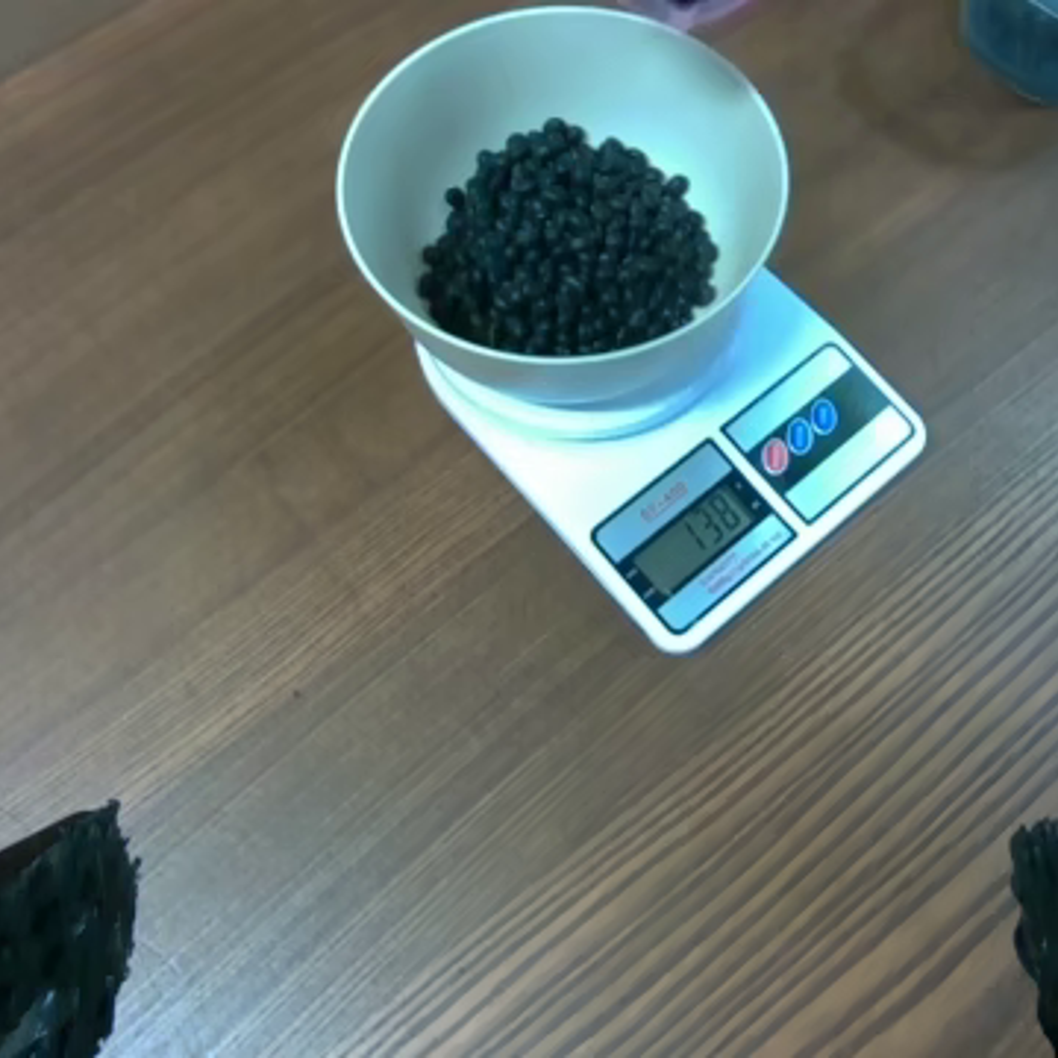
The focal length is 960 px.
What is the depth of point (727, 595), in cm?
38.3
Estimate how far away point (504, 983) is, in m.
0.349
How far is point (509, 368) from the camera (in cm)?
32.5
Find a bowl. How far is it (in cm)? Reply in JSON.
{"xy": [598, 69], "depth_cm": 39.6}
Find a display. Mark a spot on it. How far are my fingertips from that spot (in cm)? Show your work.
Where the fingertips would meet: pixel (587, 869), depth ≈ 9.5 cm
Display: pixel (715, 518), depth ≈ 39.1 cm
Forward = object depth - fingertip depth = 39.1 - 9.5 = 29.6 cm
Right of the fingertips ≈ 4.9 cm
Down from the fingertips ≈ -3.9 cm
Total distance = sqrt(forward^2 + right^2 + down^2) = sqrt(29.6^2 + 4.9^2 + (-3.9)^2) = 30.3 cm
